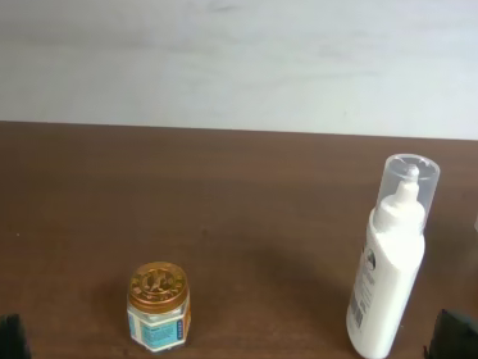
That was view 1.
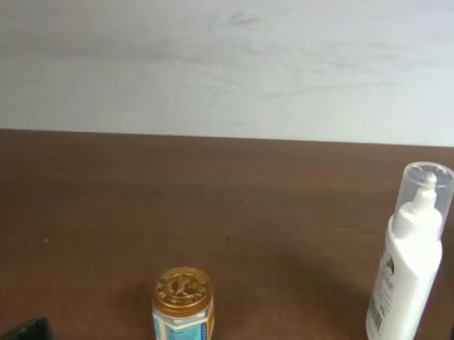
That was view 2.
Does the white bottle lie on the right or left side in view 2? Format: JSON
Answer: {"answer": "right"}
